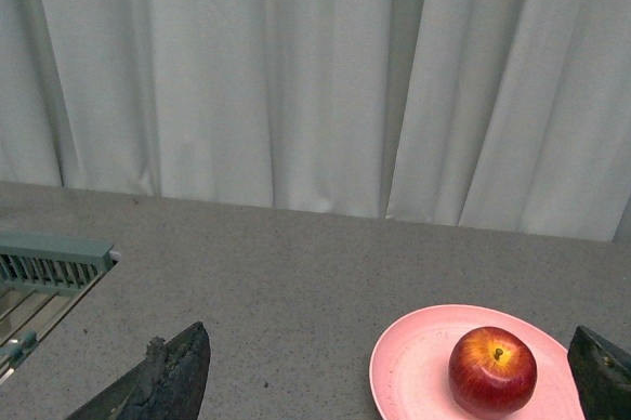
With respect to the gripper tips, the lateral displacement of the apple is 120 millimeters right.
The camera is separated from the apple by 382 millimeters.
In the tool frame, the apple's up/down displacement from the approach line is 210 millimeters down.
